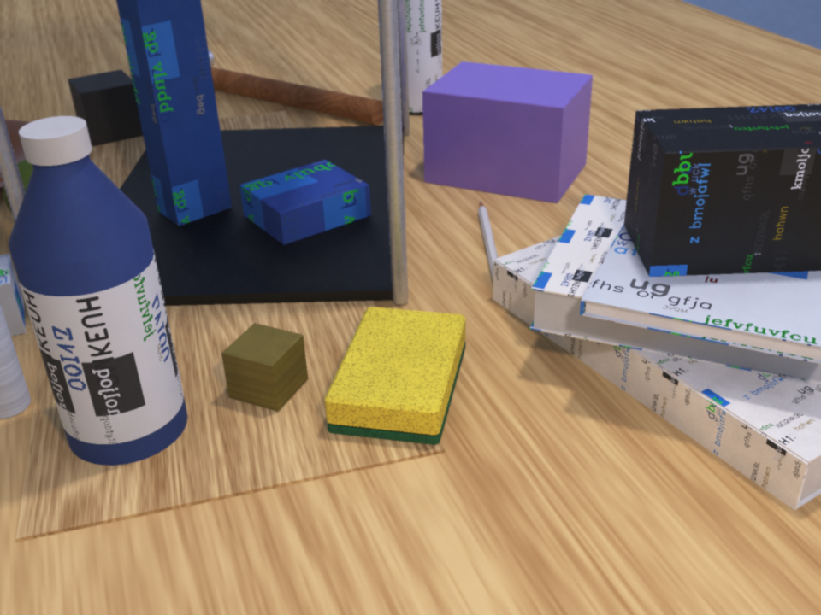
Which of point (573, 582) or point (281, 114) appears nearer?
point (573, 582)

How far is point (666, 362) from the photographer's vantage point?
502 mm

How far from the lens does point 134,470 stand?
1.587 ft

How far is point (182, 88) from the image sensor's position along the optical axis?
0.669 m

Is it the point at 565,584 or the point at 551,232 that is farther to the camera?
the point at 551,232

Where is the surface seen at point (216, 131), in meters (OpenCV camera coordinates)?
(-0.151, -0.137, 0.702)

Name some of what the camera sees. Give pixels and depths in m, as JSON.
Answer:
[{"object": "block", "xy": [265, 366], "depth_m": 0.506}, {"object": "sponge", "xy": [398, 376], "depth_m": 0.507}]

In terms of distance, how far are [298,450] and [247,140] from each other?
17.94 inches

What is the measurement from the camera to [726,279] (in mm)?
501

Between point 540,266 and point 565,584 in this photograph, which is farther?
point 540,266

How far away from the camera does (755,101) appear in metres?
0.947

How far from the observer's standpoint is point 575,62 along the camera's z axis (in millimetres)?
1080

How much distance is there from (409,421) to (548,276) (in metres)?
0.123

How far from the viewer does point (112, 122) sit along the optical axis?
888mm

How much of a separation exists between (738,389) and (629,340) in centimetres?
6.6

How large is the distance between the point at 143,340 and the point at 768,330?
0.320 meters

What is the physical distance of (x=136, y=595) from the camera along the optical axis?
1.358 ft

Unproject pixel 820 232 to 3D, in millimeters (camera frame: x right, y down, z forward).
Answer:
(225, -41, 493)
